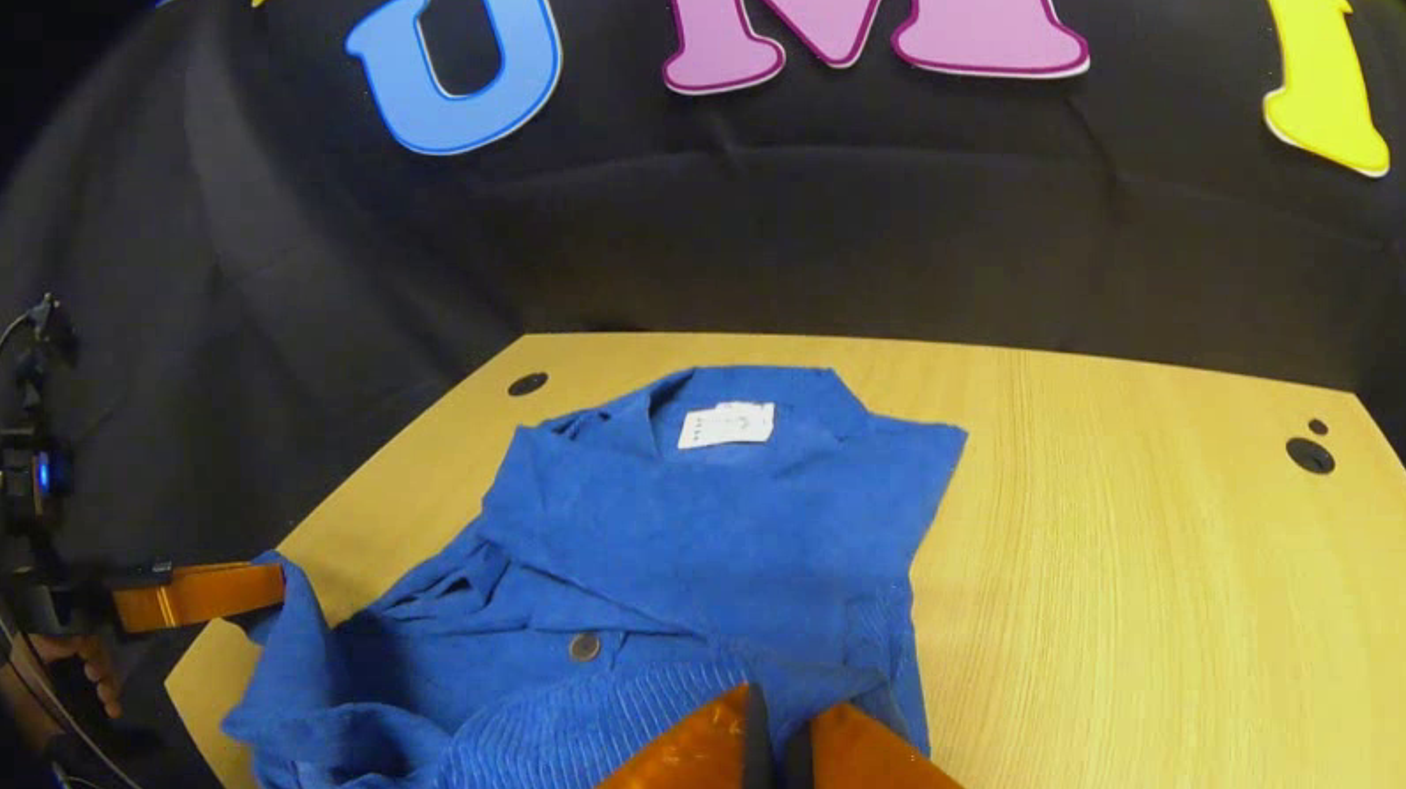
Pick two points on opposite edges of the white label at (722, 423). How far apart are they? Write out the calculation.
Actual size: about 8.5 cm
Opposite edges: (680, 428), (773, 418)
Size in pixels = sqrt((773 - 680)^2 + (428 - 418)^2) = 94 px
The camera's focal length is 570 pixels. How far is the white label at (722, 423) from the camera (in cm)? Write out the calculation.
Distance = focal length * actual size / size in pixels = 570 * 8.5 / 94 = 51.5 cm
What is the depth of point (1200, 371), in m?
0.45
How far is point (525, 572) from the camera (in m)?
0.38
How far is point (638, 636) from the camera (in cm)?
32.6
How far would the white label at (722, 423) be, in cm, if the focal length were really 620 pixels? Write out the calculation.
Distance = focal length * actual size / size in pixels = 620 * 8.5 / 94 = 56.1 cm
